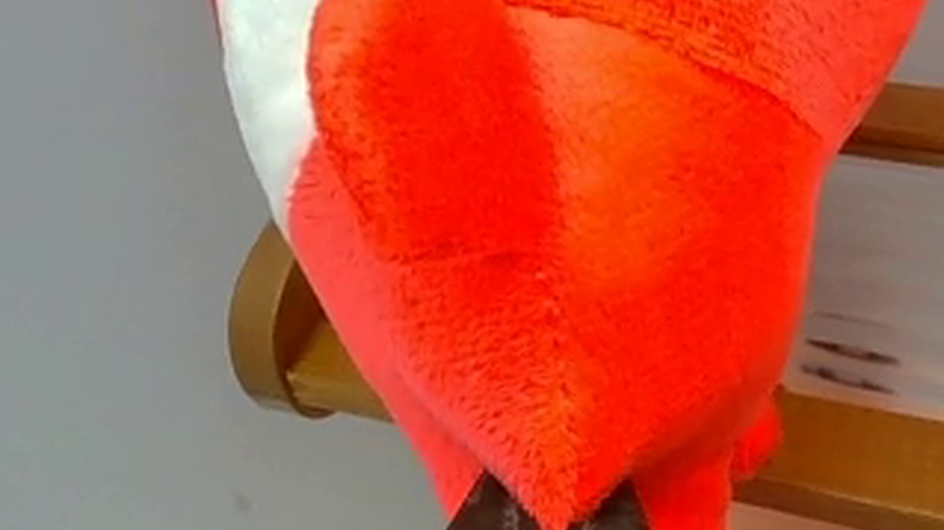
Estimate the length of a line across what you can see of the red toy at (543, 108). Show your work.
Real size: about 7.6 cm
Edge pixels: (235, 94), (856, 123)
Size in the image = sqrt((856 - 235)^2 + (123 - 94)^2) = 622 px
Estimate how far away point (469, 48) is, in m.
0.117
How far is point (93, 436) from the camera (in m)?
0.371
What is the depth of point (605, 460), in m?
0.123
